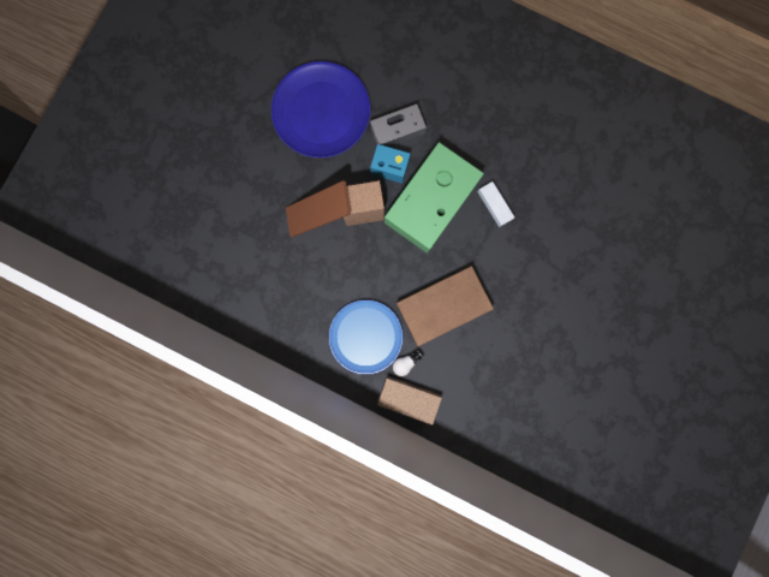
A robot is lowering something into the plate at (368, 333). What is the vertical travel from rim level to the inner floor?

0.5 inches

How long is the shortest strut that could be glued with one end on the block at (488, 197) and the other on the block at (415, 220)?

0.5 inches

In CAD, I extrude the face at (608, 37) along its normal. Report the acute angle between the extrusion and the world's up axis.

89 deg

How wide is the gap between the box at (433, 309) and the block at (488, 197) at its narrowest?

4.9 inches

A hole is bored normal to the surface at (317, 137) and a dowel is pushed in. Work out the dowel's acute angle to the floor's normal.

1 deg

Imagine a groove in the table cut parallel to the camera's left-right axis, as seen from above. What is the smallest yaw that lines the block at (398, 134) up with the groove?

21 deg

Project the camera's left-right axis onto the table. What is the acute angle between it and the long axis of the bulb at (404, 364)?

34 deg

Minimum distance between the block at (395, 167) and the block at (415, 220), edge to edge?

0.8 inches

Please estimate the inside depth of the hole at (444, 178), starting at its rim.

0.6 inches

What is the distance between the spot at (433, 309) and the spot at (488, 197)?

11.6 inches

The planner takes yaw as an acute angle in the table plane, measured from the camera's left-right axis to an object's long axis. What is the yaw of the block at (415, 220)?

54 deg

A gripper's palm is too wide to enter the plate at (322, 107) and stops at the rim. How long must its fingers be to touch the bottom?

0.7 inches

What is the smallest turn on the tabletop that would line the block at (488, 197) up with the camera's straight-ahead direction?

29 deg

